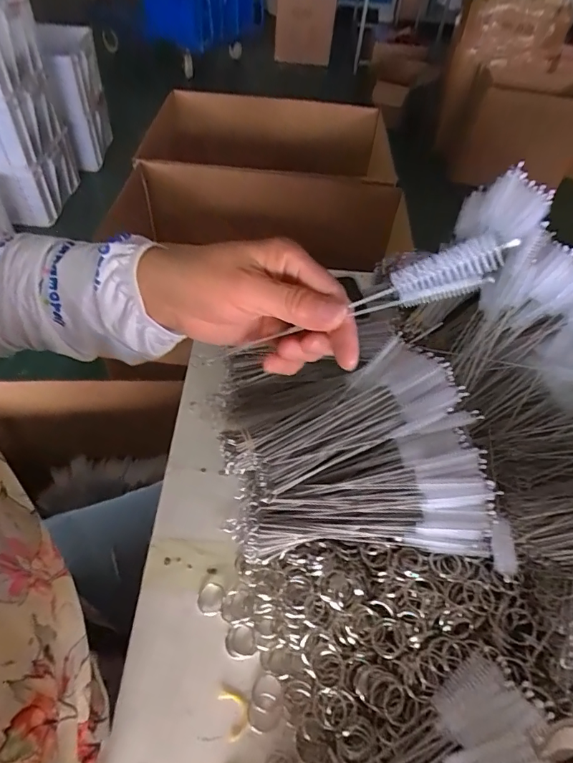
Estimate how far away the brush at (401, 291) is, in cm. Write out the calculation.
Opposite edges: (227, 356), (495, 237)
Physical size across the view ≈ 16.2 cm
Apparent size = √((495 − 227)² + (356 − 237)²) = 293 px
Focal length ≈ 450 px
Distance = focal length × physical size / apparent size = 450 × 16.2 / 293 = 24.9 cm
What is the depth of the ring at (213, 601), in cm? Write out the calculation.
Opposite edges: (211, 581), (211, 616)
Physical size across the view ≈ 3.0 cm
Apparent size = 616 − 581 = 35 px
Distance = focal length × physical size / apparent size = 450 × 3.0 / 35 = 38.6 cm
